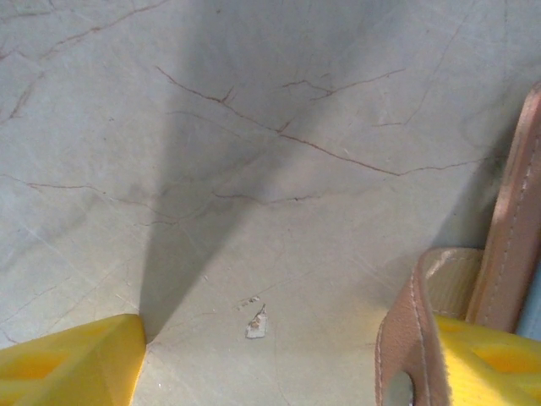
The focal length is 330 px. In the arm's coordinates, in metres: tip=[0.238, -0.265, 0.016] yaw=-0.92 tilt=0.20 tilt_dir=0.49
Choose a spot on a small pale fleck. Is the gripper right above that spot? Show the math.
Small pale fleck: at (257, 322)
Going straight down, the gripper lands at: (268, 329)
Offset right in the picture ≈ -0.003 m
Offset up in the picture ≈ 0.002 m
Picture right, in the arm's axes = (cos(yaw), sin(yaw)) = (cos(-0.92), sin(-0.92)) = (0.606, -0.796)
Picture up, in the arm's axes = (-sin(yaw), cos(yaw)) = (0.796, 0.606)
Move = offset right × picture right + offset up × picture up = -0.003 × (0.606, -0.796) + 0.002 × (0.796, 0.606) = (0.000, 0.004) m
Goal = tip + move = (0.238, -0.265) + (0.000, 0.004) = (0.238, -0.261) m
Distance to move = √(0.000² + 0.004²) = 0.004 m
Lined up (within 0.02 m)? 0.004 < 0.02, so yes
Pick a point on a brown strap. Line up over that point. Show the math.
Brown strap: at (406, 329)
Going straight down, the gripper lands at: (268, 329)
Offset right in the picture ≈ 0.031 m
Offset up in the picture ≈ 0.010 m
Picture right, in the arm's axes = (cos(yaw), sin(yaw)) = (cos(-0.92), sin(-0.92)) = (0.606, -0.796)
Picture up, in the arm's axes = (-sin(yaw), cos(yaw)) = (0.796, 0.606)
Move = offset right × picture right + offset up × picture up = 0.031 × (0.606, -0.796) + 0.010 × (0.796, 0.606) = (0.027, -0.019) m
Goal = tip + move = (0.238, -0.265) + (0.027, -0.019) = (0.265, -0.284) m
Distance to move = √(0.027² + (-0.019)²) = 0.033 m
Lined up before the move (within 0.02 m)? 0.033 ≥ 0.02, so no
